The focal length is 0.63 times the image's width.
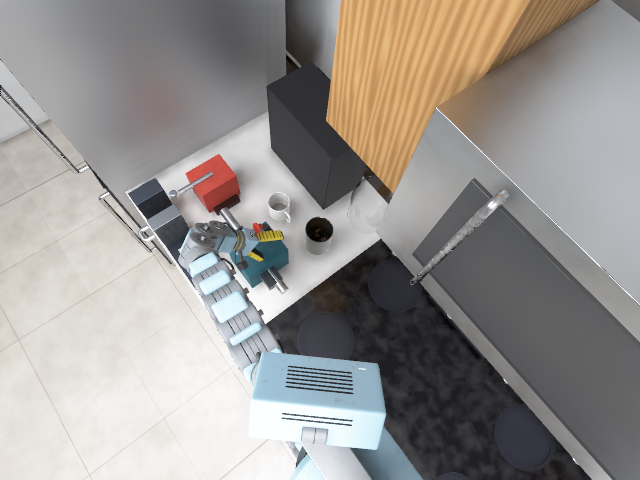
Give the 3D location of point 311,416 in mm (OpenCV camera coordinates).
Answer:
(-11, 233, 543)

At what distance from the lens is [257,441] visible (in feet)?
7.12

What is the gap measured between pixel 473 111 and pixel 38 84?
1.12 metres

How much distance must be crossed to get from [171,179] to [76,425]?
4.755ft

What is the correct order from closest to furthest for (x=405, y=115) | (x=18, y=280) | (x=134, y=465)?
(x=405, y=115), (x=134, y=465), (x=18, y=280)

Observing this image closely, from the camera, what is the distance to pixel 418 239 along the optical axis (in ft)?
2.87

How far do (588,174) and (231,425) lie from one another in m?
2.12

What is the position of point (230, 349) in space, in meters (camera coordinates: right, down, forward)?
(-0.201, 0.246, 0.924)

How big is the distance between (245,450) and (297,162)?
60.34 inches

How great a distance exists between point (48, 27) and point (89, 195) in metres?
1.82

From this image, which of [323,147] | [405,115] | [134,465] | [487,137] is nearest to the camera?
[487,137]

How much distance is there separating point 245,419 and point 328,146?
1585mm

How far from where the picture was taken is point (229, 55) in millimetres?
1454

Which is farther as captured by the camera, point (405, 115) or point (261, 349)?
point (261, 349)

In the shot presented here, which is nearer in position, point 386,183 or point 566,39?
point 566,39

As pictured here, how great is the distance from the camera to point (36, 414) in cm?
214.7

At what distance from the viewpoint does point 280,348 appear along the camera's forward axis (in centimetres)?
94.2

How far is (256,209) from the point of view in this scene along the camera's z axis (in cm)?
167.7

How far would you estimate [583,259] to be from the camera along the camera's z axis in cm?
54.0

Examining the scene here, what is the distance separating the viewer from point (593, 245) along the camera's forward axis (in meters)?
0.54

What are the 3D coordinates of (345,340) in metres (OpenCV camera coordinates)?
(0.093, 0.365, 1.491)

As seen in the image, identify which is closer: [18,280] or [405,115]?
[405,115]

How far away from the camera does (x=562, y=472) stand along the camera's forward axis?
1.38 m
